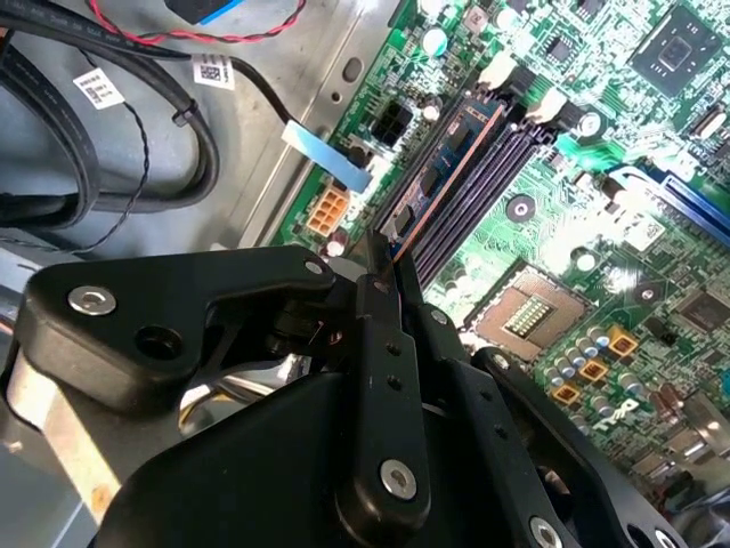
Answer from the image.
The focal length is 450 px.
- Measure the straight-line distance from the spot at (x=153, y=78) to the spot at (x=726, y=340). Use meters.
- ~0.275 m.
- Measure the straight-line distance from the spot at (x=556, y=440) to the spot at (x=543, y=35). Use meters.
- ~0.133 m.
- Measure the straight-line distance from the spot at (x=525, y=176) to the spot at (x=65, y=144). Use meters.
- ~0.169 m.
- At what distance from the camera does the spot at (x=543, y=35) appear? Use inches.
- ~6.1 in.
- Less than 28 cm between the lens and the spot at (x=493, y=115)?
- Yes.
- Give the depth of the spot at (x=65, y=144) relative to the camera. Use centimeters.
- ~15.4 cm.
